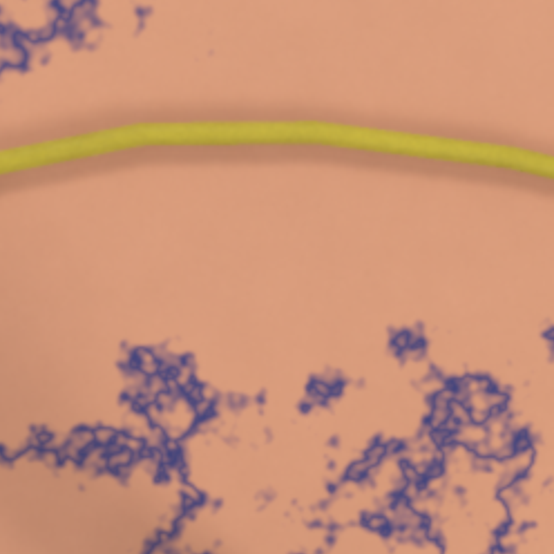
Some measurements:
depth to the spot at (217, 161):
14.9cm
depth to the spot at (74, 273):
14.9cm
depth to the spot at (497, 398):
15.7cm
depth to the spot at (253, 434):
15.5cm
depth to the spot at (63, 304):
15.0cm
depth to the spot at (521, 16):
15.0cm
